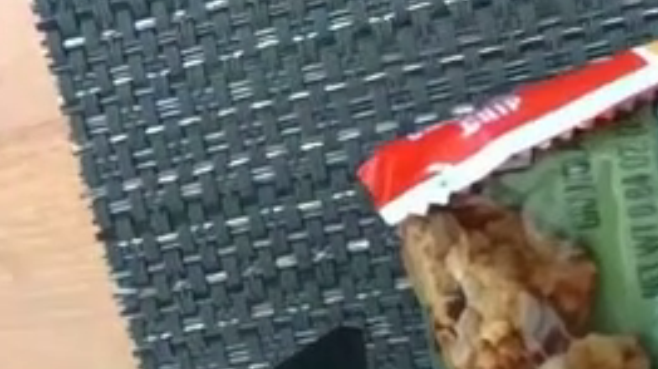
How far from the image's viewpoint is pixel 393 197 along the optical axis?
92 millimetres

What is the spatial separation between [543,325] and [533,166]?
0.059 feet

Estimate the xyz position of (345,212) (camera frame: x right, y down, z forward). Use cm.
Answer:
(0.3, 0.4, 11.2)

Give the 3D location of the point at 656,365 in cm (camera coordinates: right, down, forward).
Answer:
(3.7, 2.1, 8.8)

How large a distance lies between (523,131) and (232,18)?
4.5 cm

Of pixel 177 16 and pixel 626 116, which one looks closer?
pixel 626 116

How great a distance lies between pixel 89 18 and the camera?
11.6 cm

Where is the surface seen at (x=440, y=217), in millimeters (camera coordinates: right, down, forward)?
(13, 4, 92)

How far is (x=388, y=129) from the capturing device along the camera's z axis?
11.0cm

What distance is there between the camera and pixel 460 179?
8.9cm

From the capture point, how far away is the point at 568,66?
0.340 feet

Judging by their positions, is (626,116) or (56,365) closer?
(626,116)

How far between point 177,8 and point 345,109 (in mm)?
26

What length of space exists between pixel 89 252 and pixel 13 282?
1.3 centimetres

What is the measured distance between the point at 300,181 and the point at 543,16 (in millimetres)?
39

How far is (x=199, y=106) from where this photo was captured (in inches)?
4.51

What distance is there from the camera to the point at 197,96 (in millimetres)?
114

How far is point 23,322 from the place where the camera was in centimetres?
12.5

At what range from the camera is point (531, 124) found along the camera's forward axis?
88mm
